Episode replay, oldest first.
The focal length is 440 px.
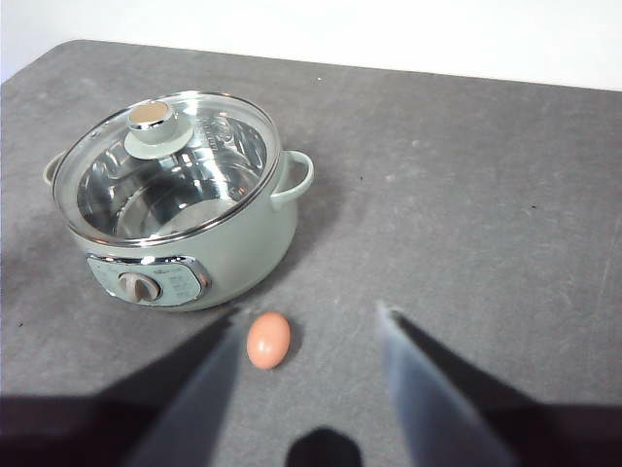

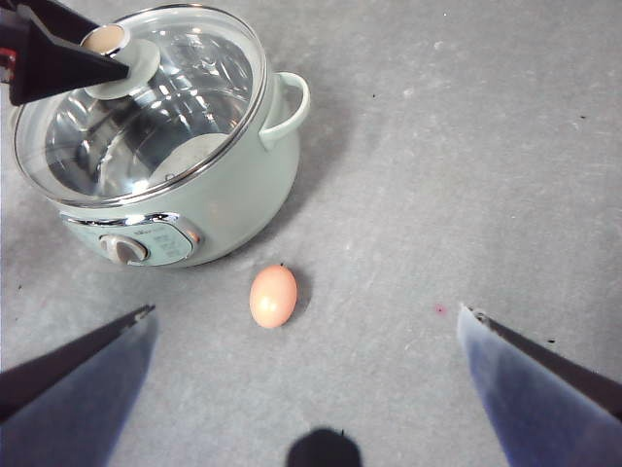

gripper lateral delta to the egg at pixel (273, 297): Left 3.9 centimeters.
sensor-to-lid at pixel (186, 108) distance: 48.1 centimeters.
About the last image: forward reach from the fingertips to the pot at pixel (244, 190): 25.2 centimeters.
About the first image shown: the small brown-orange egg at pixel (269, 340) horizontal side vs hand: Left.
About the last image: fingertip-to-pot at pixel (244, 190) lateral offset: Left 6.4 centimeters.
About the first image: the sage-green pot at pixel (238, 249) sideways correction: Left 7.8 centimeters.
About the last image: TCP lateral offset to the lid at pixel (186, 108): Left 14.4 centimeters.
